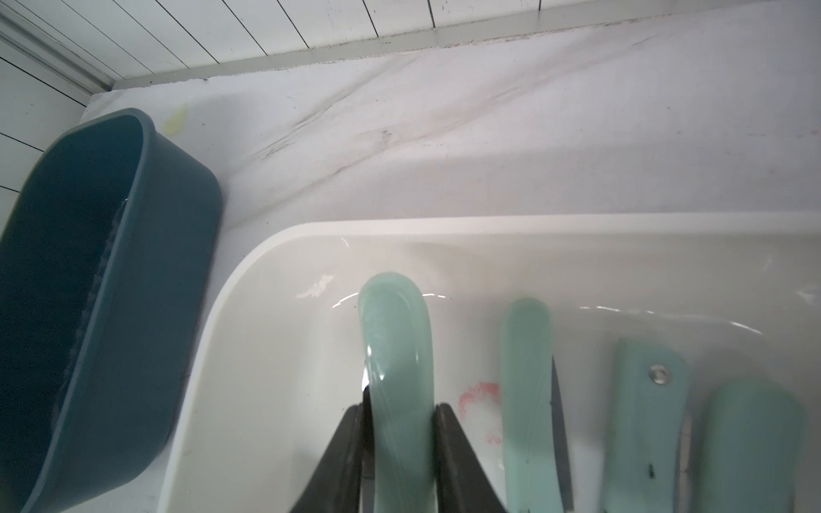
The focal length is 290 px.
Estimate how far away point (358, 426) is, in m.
0.081
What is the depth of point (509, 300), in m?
0.139
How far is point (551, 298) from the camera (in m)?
0.131
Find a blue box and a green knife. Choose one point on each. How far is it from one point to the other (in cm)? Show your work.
Blue box: pixel (146, 133), depth ≈ 18.2 cm
Green knife: pixel (394, 328), depth ≈ 9.0 cm
Offset across the image ≈ 18.4 cm
Depth offset = 18.2 - 9.0 = 9.2 cm
Straight-line distance = √(offset across the image² + depth offset²) = √(18.4² + 9.2²) = 20.6 cm
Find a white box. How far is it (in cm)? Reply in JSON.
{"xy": [444, 225], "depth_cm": 9.9}
